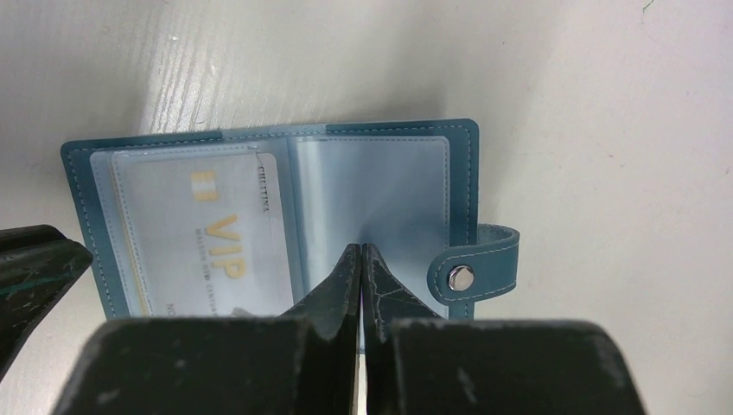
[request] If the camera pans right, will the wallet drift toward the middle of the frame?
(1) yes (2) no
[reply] (2)
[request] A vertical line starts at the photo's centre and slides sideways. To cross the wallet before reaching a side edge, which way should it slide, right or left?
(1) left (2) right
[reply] (1)
